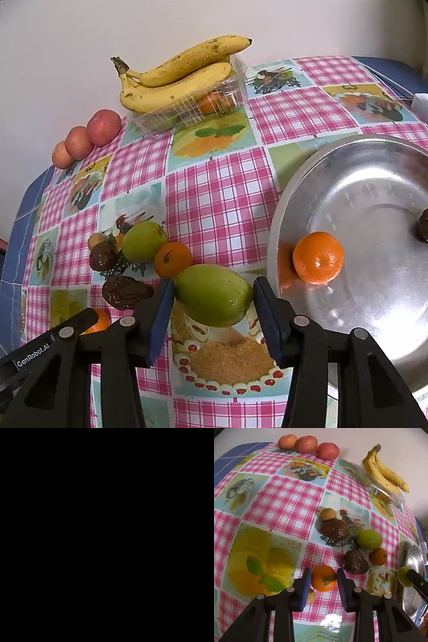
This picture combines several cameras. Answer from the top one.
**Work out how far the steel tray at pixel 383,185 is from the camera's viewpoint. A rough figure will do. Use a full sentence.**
The estimated depth of the steel tray at pixel 383,185 from the camera is 16 cm.

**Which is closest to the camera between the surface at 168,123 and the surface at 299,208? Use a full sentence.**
Weighing the surface at 168,123 against the surface at 299,208 for camera distance, the nearer is the surface at 299,208.

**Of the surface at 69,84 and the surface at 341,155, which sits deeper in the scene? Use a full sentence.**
Comparing the surface at 341,155 and the surface at 69,84, the more distant object is the surface at 69,84.

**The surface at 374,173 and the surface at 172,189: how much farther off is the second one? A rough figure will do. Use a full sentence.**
Taking the surface at 374,173 as the reference, the surface at 172,189 is farther away by 8 cm.

